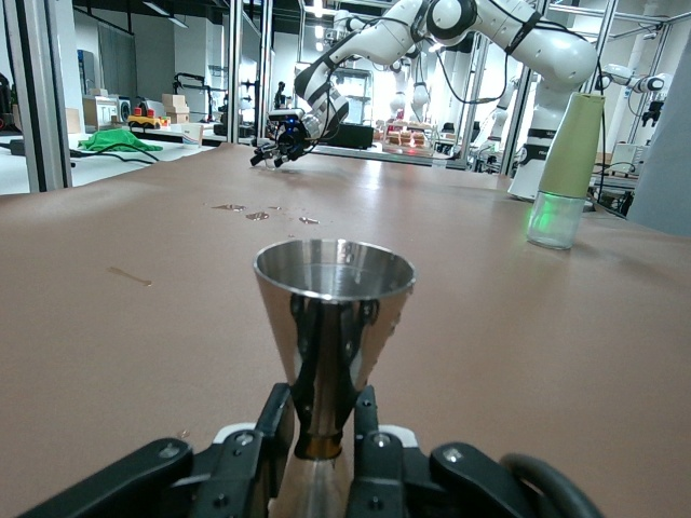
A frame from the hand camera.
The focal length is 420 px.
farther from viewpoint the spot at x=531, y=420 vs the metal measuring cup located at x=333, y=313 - the spot at x=531, y=420
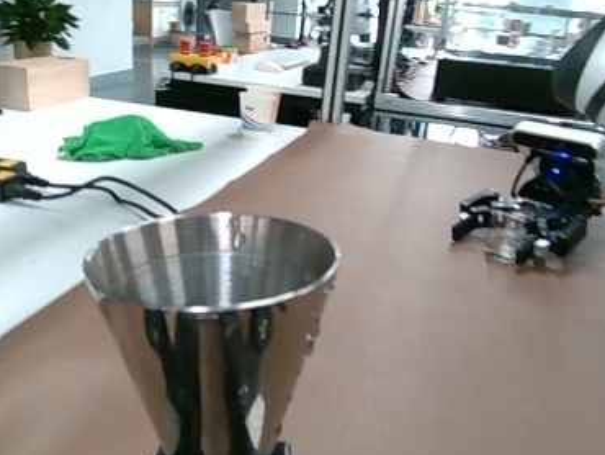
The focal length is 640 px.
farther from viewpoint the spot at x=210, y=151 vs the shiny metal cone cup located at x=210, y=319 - the spot at x=210, y=151
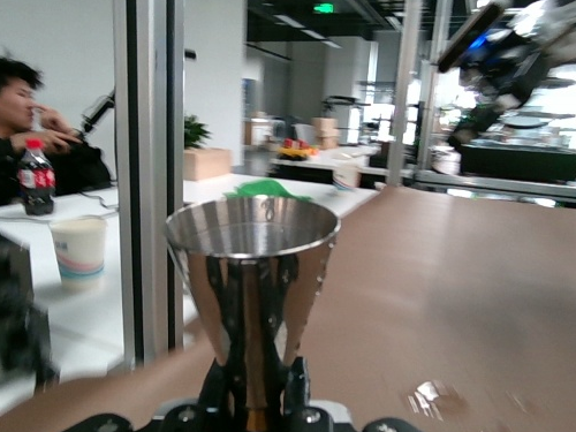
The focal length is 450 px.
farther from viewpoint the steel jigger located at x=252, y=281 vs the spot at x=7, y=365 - the spot at x=7, y=365
